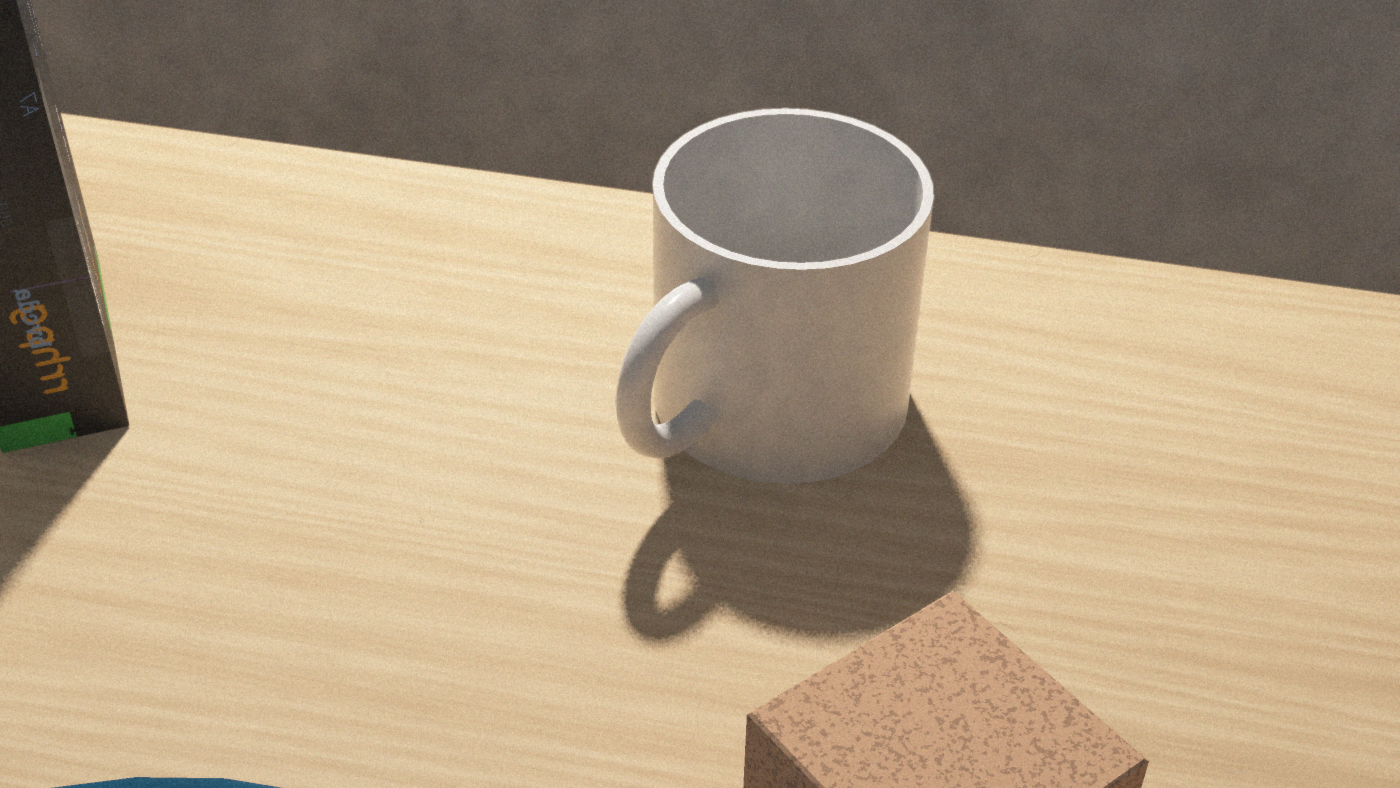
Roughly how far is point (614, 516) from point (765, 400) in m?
0.058

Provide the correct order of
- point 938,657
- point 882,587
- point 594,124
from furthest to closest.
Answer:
point 594,124
point 882,587
point 938,657

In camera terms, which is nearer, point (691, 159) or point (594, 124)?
point (691, 159)

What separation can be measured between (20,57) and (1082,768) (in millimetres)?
326

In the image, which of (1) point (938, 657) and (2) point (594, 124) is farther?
(2) point (594, 124)

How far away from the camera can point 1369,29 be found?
85.9 cm

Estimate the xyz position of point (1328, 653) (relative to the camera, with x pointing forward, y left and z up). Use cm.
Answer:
(50.1, -17.6, -7.3)

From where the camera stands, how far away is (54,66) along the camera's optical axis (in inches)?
41.15

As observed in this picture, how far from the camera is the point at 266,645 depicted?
0.498 m

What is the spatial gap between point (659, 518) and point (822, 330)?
0.078m

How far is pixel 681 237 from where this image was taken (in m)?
0.508

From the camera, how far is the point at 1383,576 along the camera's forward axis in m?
0.524

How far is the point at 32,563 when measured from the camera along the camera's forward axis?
1.707 ft

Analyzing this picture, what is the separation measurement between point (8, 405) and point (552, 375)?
0.167m

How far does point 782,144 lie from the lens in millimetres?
562

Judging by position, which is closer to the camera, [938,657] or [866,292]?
[938,657]

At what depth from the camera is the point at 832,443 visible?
1.777 feet

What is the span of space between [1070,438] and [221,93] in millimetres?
637

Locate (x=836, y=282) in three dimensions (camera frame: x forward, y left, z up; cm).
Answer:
(50.0, -3.8, 3.1)

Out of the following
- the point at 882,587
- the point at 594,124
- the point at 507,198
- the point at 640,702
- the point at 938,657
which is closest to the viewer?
the point at 938,657

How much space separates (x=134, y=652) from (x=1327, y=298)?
1.343 ft

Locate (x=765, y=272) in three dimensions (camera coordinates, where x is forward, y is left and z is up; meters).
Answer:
(0.497, -0.018, 0.034)

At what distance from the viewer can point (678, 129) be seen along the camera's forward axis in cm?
98.1
